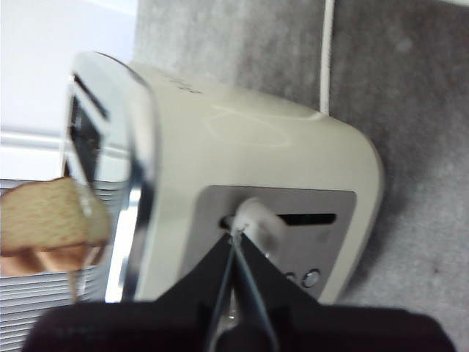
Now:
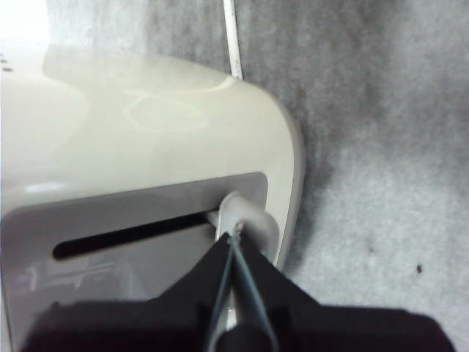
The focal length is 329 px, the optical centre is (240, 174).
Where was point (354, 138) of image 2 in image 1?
[431, 176]
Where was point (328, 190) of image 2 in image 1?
[401, 217]
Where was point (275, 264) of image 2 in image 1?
[345, 274]
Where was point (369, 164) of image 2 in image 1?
[442, 198]
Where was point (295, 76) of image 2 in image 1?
[382, 121]
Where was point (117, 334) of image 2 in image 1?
on the gripper
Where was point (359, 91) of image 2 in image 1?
[439, 138]
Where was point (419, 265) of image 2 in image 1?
out of view
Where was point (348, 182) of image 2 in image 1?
[421, 211]
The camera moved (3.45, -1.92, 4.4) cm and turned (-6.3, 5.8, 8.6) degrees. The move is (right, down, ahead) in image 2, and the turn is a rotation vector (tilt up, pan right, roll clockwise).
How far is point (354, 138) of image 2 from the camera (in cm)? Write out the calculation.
In image 1: (431, 176)
Lens distortion: small
With the camera's turn undone = (431, 176) rotated by (6.3, -5.8, -8.6) degrees = (386, 116)
Parallax in x = 386 - 354 = 32 px
Pixels from centre = 386 - 240 = 146 px
Depth = (focal length * move right - pixels from centre * move ahead) / parallax = (329 * 3.45 - 146 * 4.4) / 32 = (1135.05 - 642.4) / 32 = 492.65 / 32 = 15.4 cm
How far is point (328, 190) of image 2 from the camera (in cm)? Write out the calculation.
In image 1: (401, 217)
Lens distortion: small
With the camera's turn undone = (401, 217) rotated by (6.3, -5.8, -8.6) degrees = (363, 159)
Parallax in x = 363 - 328 = 35 px
Pixels from centre = 363 - 240 = 123 px
Depth = (focal length * move right - pixels from centre * move ahead) / parallax = (329 * 3.45 - 123 * 4.4) / 35 = (1135.05 - 541.2) / 35 = 593.85 / 35 = 17.0 cm
